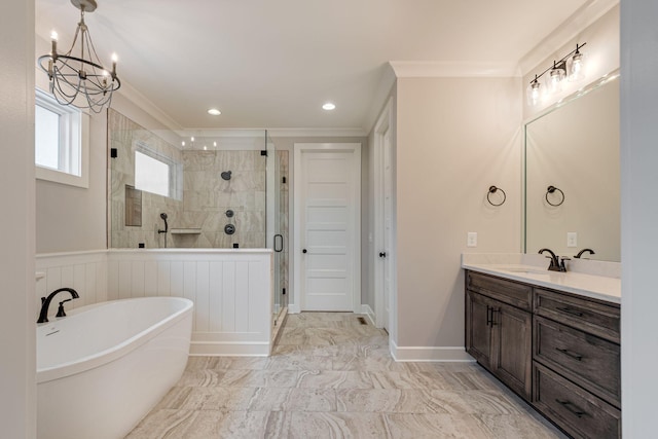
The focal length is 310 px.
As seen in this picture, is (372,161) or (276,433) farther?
(372,161)

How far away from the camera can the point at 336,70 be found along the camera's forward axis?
8.96 ft

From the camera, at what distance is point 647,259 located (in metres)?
0.54

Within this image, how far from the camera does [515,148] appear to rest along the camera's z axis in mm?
2693

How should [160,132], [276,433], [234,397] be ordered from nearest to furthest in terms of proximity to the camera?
[276,433]
[234,397]
[160,132]

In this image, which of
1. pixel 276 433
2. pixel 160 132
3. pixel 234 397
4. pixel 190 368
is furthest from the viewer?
pixel 160 132

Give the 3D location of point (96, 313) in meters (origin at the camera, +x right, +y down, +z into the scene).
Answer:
(-1.73, 0.69, 2.32)

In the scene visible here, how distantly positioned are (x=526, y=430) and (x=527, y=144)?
2.09 metres

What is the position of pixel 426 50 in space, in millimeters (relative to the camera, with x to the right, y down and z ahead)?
(768, -1332, 2471)

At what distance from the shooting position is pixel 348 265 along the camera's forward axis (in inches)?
171

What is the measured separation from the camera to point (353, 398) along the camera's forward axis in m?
2.10

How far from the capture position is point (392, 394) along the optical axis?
2.16 m

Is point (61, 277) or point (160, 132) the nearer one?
point (61, 277)

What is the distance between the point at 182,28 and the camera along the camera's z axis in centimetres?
217

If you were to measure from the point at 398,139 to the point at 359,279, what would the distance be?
2.20 meters

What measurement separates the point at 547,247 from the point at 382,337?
179 cm

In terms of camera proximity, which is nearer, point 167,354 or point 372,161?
point 167,354

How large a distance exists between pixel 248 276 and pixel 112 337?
1.09 m

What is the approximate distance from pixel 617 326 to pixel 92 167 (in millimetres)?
3583

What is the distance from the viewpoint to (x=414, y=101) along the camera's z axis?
270 cm

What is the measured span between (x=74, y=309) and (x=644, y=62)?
315 centimetres

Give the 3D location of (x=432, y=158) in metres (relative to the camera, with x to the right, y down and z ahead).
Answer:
(0.89, -0.52, 2.69)

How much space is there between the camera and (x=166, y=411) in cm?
193
